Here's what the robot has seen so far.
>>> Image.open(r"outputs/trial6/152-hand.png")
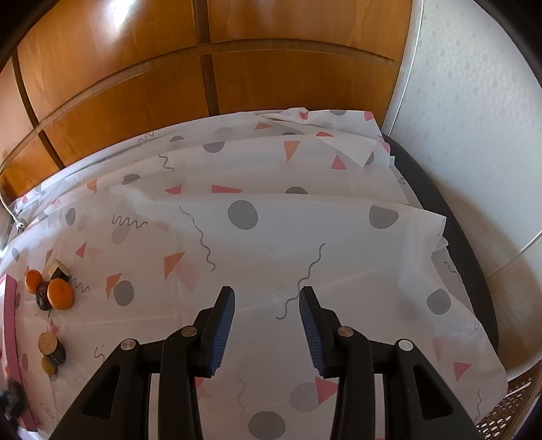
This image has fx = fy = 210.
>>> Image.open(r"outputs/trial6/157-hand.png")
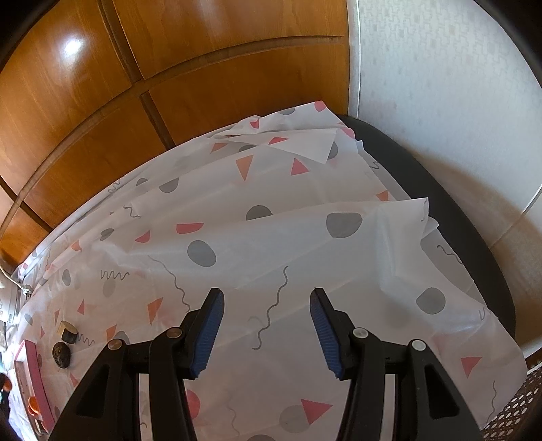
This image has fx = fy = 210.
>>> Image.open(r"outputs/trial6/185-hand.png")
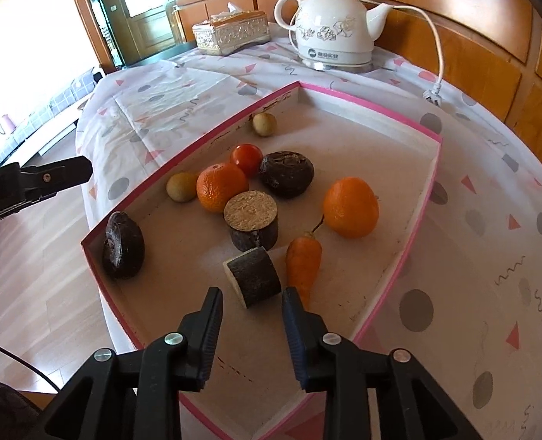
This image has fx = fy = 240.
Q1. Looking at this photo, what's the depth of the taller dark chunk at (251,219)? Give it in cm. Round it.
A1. 15 cm.

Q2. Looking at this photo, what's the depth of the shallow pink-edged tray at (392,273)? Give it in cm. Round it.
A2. 12 cm.

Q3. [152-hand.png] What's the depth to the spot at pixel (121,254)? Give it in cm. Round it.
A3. 21 cm.

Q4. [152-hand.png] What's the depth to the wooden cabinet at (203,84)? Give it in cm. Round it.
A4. 27 cm.

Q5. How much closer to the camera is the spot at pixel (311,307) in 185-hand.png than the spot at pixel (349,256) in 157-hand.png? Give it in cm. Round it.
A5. 3 cm.

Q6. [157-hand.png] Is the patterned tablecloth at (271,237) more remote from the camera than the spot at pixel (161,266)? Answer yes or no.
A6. No.

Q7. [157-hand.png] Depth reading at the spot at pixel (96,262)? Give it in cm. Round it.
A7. 25 cm.

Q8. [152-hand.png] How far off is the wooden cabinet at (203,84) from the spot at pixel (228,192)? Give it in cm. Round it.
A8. 21 cm.

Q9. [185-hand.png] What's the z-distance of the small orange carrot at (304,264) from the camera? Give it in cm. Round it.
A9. 14 cm.

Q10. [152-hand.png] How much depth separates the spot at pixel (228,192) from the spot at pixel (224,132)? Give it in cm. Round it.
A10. 7 cm.

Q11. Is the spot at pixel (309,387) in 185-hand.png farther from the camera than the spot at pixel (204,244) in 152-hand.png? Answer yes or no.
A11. No.

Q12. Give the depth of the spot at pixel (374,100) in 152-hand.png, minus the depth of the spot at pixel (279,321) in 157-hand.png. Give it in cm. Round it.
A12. 16 cm.

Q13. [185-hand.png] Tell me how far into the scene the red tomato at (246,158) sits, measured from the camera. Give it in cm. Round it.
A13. 19 cm.

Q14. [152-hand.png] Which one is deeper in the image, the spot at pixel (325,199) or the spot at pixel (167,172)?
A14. The spot at pixel (167,172).

